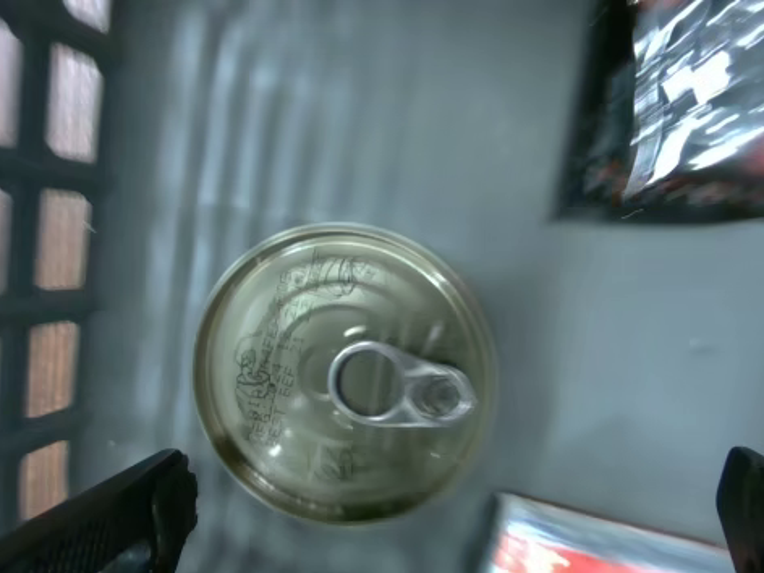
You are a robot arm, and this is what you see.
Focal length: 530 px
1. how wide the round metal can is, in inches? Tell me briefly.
3.8 in or so.
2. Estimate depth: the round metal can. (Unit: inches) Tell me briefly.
Depth: 6.4 in.
